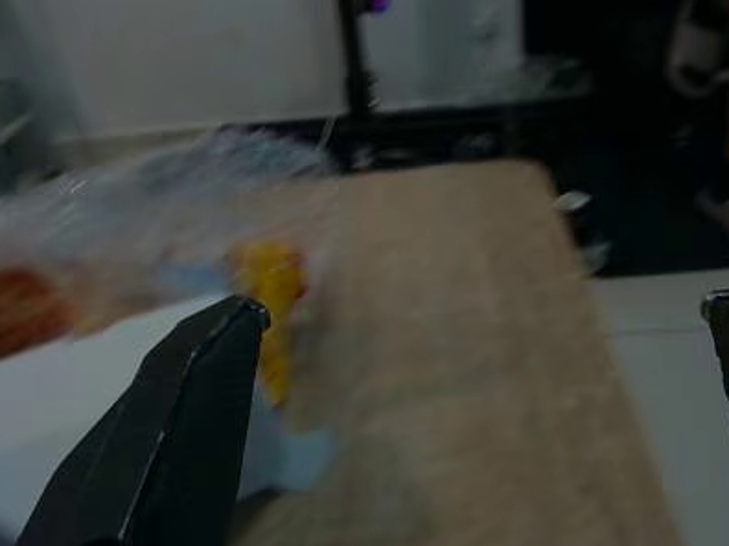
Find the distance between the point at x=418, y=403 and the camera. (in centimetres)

approximately 33.1 cm

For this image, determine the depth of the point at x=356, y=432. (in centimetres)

approximately 32.2 cm

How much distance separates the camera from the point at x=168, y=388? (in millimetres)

approximately 82 mm

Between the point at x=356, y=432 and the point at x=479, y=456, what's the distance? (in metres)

approximately 0.053 m

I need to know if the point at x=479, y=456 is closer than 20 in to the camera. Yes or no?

yes

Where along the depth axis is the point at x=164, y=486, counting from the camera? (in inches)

approximately 2.9 in

